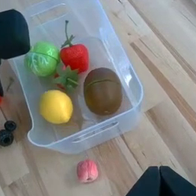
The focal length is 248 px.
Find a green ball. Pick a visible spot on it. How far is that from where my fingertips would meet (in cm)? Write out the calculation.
Where the fingertips would meet: at (159, 177), depth ≈ 10.9 cm
Green ball: at (42, 59), depth ≈ 35.6 cm
Forward = object depth - fingertip depth = 35.6 - 10.9 = 24.7 cm
Right of the fingertips ≈ -14.5 cm
Down from the fingertips ≈ -12.8 cm
Straight-line distance = sqrt(forward^2 + right^2 + down^2) = sqrt(24.7^2 + (-14.5)^2 + (-12.8)^2) = 31.4 cm
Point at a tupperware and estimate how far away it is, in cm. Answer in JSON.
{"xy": [118, 121], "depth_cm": 32.5}
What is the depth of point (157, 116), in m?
0.36
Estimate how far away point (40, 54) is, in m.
0.36
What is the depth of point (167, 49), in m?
0.40
